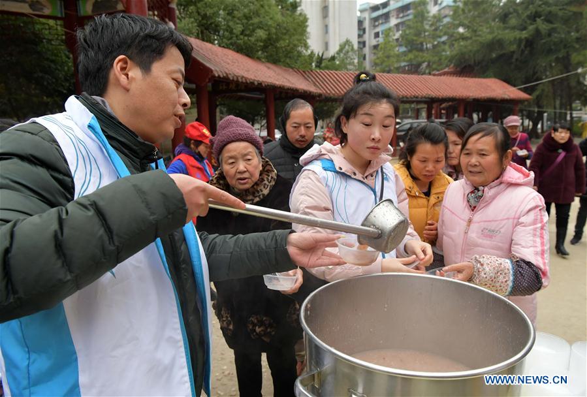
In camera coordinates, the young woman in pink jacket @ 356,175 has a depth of 146 centimeters.
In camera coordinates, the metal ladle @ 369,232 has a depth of 110 centimeters.
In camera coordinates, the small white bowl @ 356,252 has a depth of 113 centimeters.
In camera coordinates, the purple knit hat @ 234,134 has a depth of 184 centimeters.
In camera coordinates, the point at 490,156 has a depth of 156 centimeters.
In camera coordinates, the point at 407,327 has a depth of 128 centimeters.
